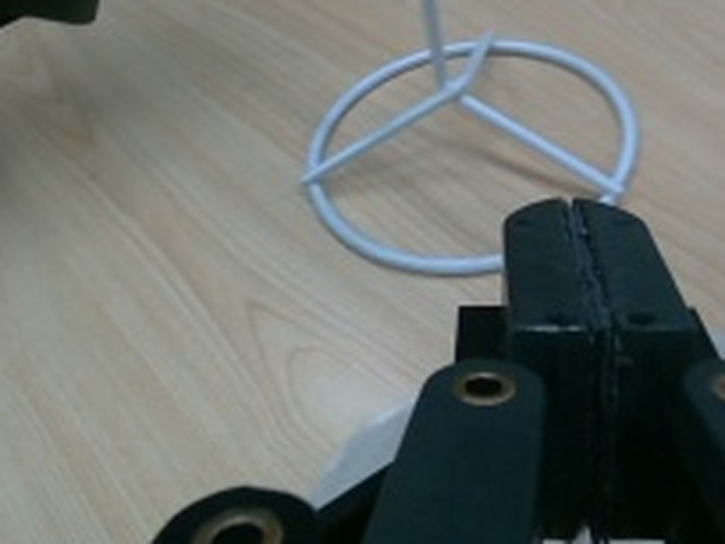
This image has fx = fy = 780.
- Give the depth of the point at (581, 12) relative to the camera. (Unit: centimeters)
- 35.9 centimeters.
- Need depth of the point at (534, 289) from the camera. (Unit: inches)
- 3.4 inches.
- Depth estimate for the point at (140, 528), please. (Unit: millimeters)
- 246 millimeters.
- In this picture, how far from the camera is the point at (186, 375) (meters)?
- 0.277 meters.
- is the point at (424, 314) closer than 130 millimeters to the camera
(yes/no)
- No.
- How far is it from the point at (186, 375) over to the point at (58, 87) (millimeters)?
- 206 millimeters.
